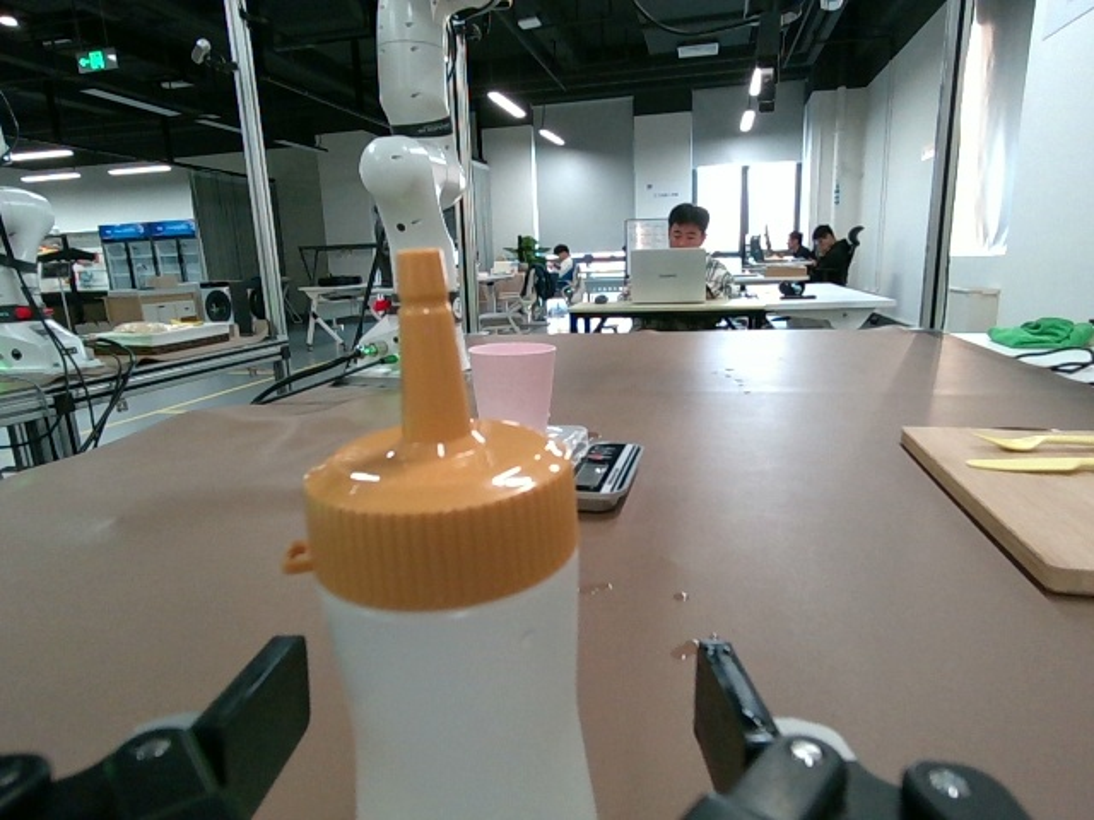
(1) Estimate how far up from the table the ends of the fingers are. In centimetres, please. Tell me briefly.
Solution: I'd estimate 10.2 centimeters.
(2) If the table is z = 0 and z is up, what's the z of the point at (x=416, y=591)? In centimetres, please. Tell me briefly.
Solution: Its height is 14.3 centimeters.
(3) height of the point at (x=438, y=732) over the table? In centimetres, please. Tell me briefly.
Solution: Its height is 11.4 centimeters.
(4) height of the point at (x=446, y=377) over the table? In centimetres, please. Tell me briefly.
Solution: It's 17.6 centimeters up.
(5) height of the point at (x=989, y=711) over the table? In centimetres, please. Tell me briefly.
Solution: It's 0.0 centimeters up.
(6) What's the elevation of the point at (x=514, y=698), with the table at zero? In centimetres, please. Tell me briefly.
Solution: It's 11.7 centimeters up.
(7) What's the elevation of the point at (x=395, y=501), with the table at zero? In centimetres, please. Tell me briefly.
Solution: It's 15.8 centimeters up.
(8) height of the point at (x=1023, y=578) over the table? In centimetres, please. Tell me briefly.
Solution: Its height is 0.0 centimeters.
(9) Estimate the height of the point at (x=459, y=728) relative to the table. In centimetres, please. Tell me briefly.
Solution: Its height is 11.4 centimeters.
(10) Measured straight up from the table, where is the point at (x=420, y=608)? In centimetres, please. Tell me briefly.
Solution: Its height is 14.0 centimeters.
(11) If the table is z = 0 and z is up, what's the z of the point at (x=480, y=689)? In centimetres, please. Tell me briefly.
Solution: It's 12.2 centimeters up.
